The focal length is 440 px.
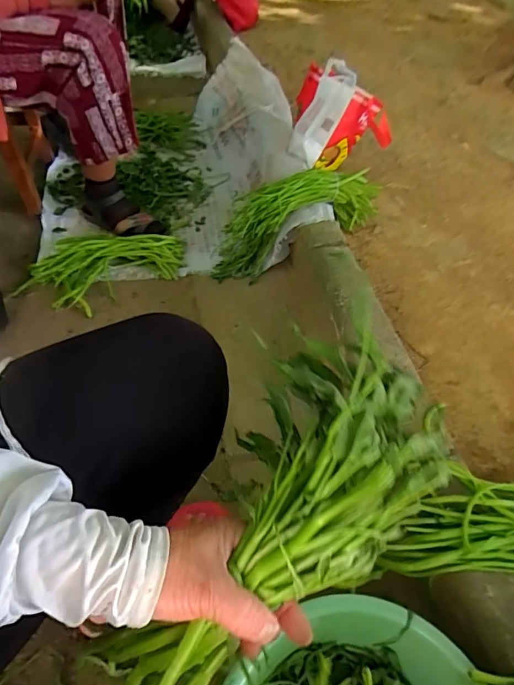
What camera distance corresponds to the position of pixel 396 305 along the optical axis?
0.968m

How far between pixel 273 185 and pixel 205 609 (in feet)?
2.944

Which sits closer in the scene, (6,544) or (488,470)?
(6,544)

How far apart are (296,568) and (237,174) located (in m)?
1.196

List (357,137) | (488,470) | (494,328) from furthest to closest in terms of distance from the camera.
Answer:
(357,137)
(494,328)
(488,470)

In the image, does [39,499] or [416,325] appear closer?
[39,499]

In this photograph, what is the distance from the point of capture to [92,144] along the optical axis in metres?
0.935

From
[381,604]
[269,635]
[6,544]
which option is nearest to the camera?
[6,544]

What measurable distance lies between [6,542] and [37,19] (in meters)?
0.897

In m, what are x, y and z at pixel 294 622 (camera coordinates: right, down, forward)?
(0.026, 0.194, 0.305)

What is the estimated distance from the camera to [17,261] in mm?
1030

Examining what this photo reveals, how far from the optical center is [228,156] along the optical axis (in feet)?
4.442

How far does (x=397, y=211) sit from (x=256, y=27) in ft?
4.119

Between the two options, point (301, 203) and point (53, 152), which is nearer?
point (301, 203)

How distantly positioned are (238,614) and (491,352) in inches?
32.20

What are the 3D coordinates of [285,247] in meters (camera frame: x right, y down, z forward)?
(0.067, -0.224, 1.045)

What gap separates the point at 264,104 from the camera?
1317mm

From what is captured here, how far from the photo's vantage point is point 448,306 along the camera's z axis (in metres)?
0.978

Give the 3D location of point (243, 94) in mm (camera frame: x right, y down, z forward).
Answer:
(-42, -776, 1382)

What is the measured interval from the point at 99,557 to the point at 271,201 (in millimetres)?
866

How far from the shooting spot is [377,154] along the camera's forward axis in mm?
1332

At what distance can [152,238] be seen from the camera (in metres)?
1.049

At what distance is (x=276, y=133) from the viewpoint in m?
1.218
